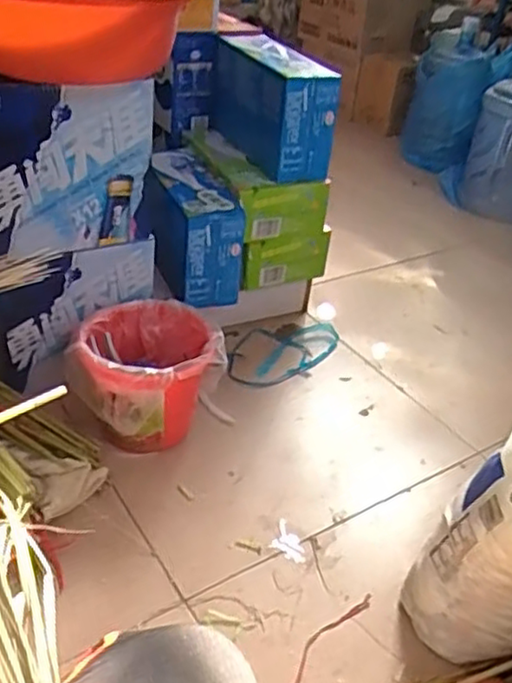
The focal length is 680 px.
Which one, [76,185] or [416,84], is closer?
[76,185]

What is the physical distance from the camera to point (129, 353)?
119.0cm

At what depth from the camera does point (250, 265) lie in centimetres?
139.2

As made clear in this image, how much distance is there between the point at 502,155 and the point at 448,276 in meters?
0.551

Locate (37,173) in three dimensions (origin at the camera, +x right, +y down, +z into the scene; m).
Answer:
(-0.329, -0.253, 1.002)

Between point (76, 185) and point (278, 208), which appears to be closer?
point (76, 185)

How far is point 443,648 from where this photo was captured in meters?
0.893

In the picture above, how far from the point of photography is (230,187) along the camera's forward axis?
130.3cm

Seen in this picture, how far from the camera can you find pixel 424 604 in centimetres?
89.4

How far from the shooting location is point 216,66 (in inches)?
57.04

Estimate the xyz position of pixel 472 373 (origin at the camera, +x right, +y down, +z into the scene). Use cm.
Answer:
(45.7, 6.6, 144.8)

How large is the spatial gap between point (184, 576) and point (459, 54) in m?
2.067

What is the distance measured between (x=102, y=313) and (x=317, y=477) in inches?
17.89

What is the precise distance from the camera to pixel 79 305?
1.178 m

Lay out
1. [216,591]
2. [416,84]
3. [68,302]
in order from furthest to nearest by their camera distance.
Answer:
[416,84]
[68,302]
[216,591]

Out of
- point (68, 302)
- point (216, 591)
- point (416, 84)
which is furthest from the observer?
point (416, 84)

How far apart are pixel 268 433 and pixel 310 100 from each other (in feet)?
2.006

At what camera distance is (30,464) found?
40.26 inches

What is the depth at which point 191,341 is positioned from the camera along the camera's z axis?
3.795 feet

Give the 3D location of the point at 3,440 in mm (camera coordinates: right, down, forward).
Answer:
(-403, 159, 1074)

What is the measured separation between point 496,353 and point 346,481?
596 millimetres

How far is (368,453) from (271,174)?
1.879 feet

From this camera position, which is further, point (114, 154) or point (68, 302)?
point (68, 302)
